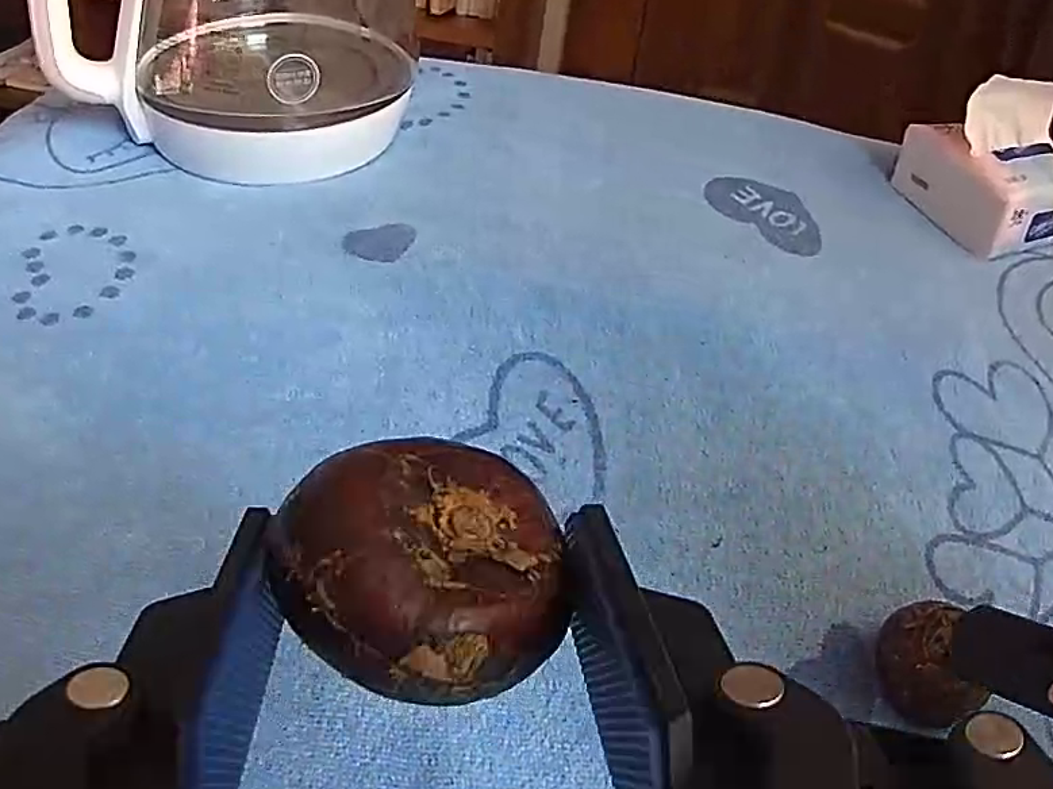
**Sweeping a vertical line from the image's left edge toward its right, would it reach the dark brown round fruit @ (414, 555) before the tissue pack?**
Yes

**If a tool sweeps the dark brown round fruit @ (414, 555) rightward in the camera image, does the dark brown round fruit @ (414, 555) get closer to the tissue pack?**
Yes

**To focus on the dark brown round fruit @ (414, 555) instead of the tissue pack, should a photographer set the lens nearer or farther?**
Nearer

